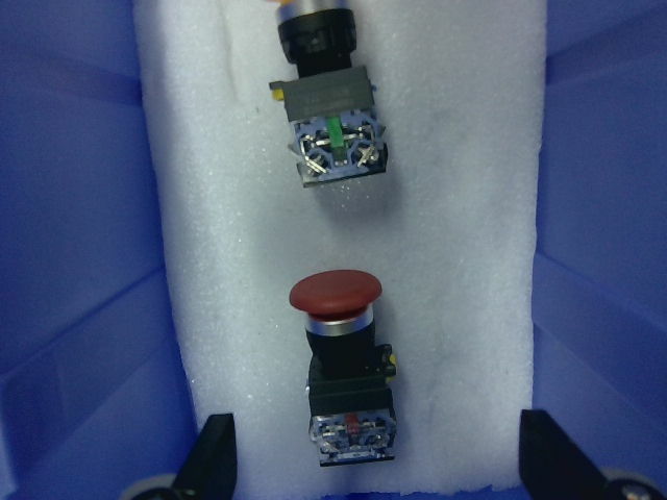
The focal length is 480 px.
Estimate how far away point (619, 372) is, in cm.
16.1
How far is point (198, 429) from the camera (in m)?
0.25
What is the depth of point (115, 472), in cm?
17.7
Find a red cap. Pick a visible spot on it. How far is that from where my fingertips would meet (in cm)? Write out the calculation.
Where the fingertips would meet: at (373, 425), depth ~ 16.0 cm
Red cap: at (331, 296), depth ~ 19.1 cm
Ahead = object depth - fingertip depth = 19.1 - 16.0 = 3.1 cm
Right of the fingertips ~ -1.4 cm
Down from the fingertips ~ -4.0 cm
Total distance = sqrt(ahead**2 + right**2 + down**2) = sqrt(3.1**2 + (-1.4)**2 + (-4.0)**2) = 5.3 cm
